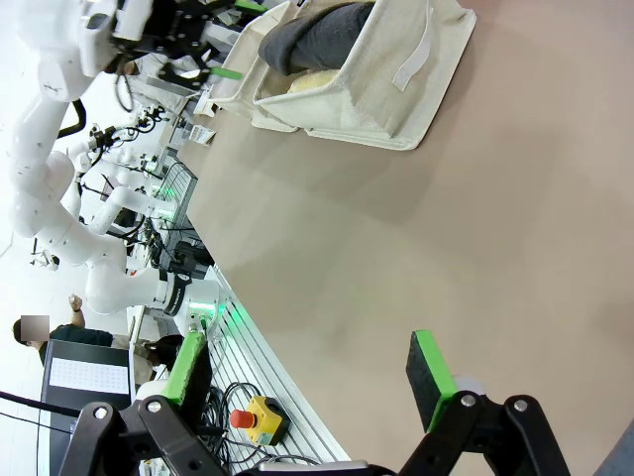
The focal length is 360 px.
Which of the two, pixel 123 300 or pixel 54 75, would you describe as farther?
pixel 123 300

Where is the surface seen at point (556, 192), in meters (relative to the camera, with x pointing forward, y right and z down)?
(0.244, 0.193, -0.042)

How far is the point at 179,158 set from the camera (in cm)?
261.9

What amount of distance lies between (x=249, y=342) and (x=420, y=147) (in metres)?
0.65

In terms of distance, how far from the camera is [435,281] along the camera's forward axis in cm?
32.2

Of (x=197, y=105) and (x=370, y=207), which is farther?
(x=197, y=105)

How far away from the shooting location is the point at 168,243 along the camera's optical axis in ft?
6.66

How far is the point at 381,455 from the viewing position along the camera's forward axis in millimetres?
301

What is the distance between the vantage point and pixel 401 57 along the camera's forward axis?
1.088 feet

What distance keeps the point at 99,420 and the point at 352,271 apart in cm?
35.2

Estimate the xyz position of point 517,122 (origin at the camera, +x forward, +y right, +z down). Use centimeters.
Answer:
(28.7, 18.8, -11.5)

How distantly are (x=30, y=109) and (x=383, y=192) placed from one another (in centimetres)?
59.0

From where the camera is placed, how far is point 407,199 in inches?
14.86

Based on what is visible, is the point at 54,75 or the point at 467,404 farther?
the point at 54,75

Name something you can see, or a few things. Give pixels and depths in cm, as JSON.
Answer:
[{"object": "red button", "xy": [241, 418], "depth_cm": 62.1}]

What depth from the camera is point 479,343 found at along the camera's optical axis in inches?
10.47

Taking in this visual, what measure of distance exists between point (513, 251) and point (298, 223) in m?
0.34

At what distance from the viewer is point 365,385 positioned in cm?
34.9
